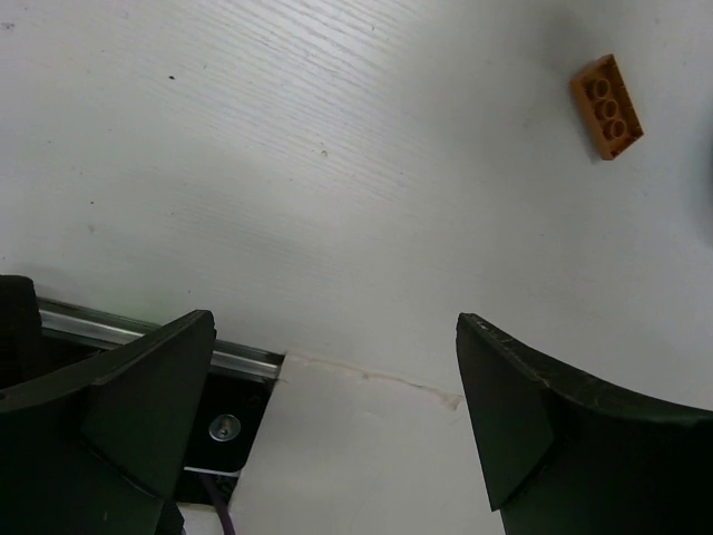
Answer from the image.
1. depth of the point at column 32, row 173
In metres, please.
Depth: 0.232 metres.
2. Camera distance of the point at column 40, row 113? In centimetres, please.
Roughly 22.7 centimetres from the viewpoint.
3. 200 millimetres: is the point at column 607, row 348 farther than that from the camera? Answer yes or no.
Yes.
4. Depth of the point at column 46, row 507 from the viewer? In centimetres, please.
I'd say 7.1 centimetres.
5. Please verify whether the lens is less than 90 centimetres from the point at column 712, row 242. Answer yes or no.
Yes.
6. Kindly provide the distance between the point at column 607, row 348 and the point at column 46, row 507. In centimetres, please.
roughly 40.2 centimetres
